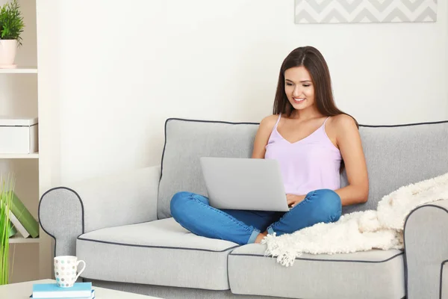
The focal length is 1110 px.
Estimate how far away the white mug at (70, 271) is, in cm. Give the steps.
Opposite edges: (53, 265), (86, 265)
Real size ≈ 8.8 cm
Apparent size = 86 - 53 = 33 px
Distance = focal length · real size / apparent size = 1110 · 8.8 / 33 = 296.0 cm
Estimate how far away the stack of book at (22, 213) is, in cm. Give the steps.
Opposite edges: (10, 201), (38, 237)
Real size ≈ 20.9 cm
Apparent size = √((38 - 10)² + (237 - 201)²) = 46 px
Distance = focal length · real size / apparent size = 1110 · 20.9 / 46 = 504.3 cm
